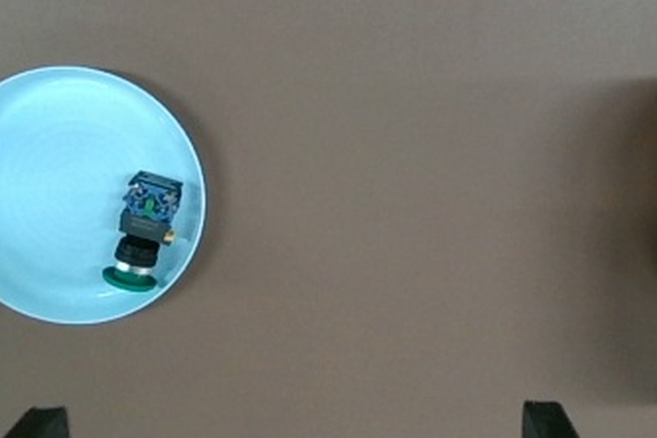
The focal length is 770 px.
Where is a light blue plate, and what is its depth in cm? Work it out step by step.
Pixel: (38, 160)
Edges: (71, 68), (71, 322)
Size in the image = 322 - 68 = 254 px
True size ~ 18.2 cm
Distance from the camera = focal length * true size / size in the image = 770 * 18.2 / 254 = 55.2 cm
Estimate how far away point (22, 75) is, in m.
0.515
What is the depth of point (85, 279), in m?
0.553
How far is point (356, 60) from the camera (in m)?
0.540
